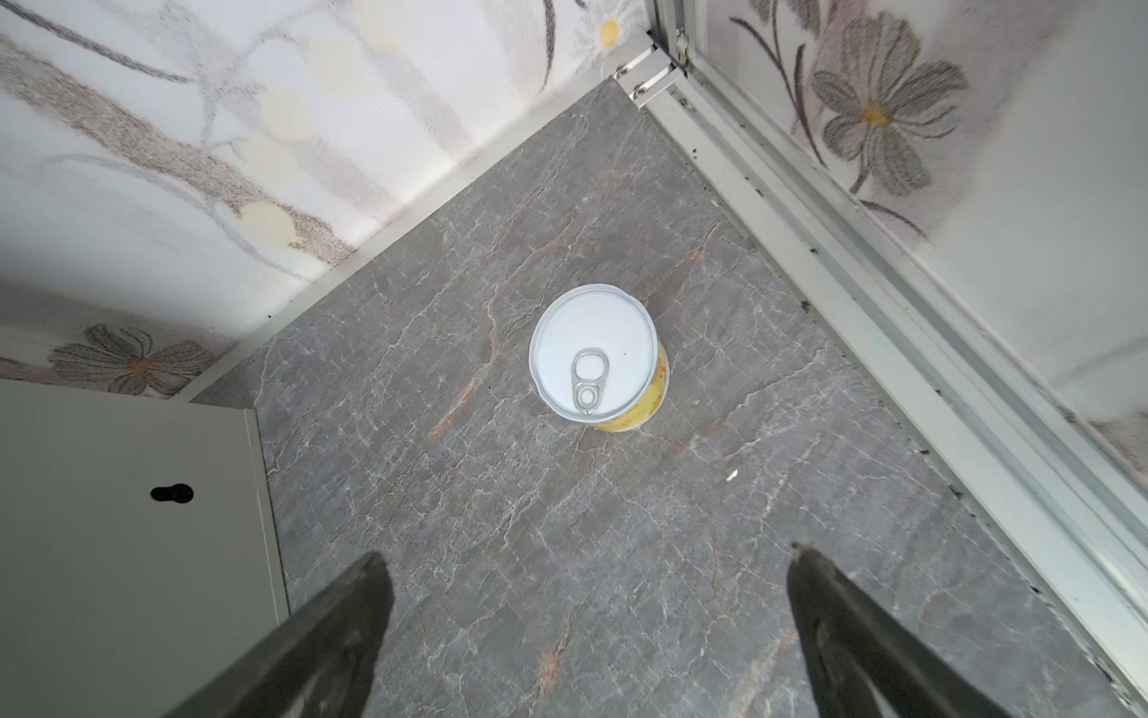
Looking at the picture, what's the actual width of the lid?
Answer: 74 millimetres
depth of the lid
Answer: 232 millimetres
